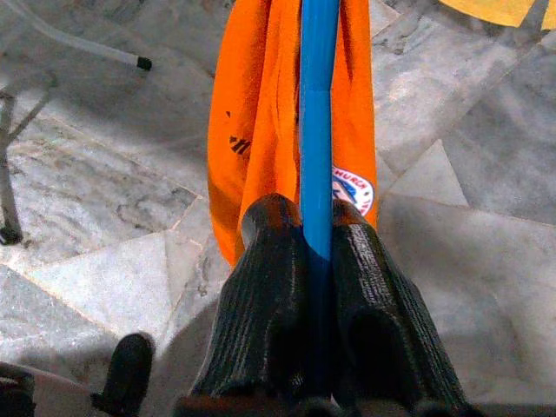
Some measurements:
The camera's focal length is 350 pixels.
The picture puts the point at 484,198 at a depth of 75.2 cm.
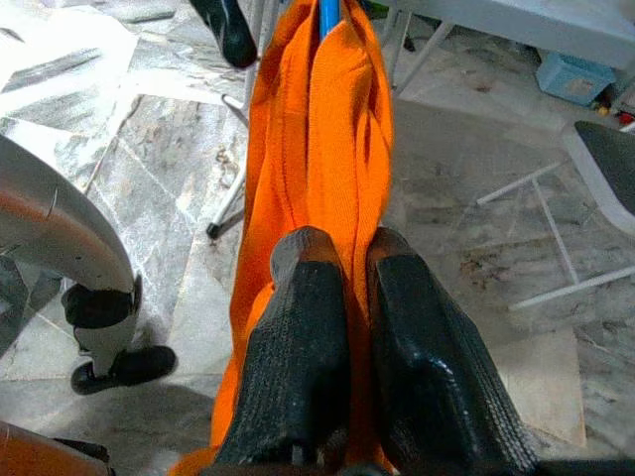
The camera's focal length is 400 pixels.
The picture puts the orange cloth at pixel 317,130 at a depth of 11.2 cm.
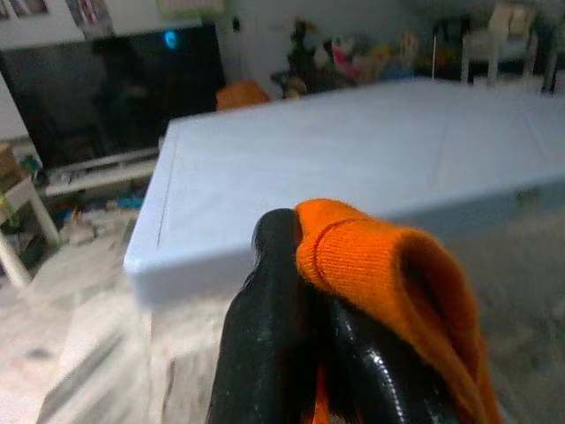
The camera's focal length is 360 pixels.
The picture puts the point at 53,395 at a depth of 107.4 cm.
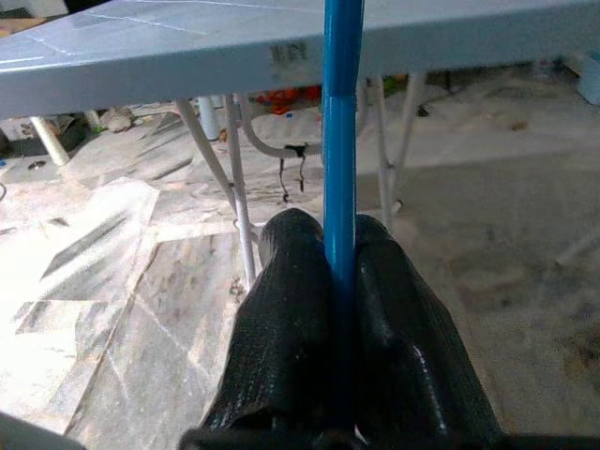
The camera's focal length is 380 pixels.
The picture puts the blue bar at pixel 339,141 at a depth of 8.1 cm.
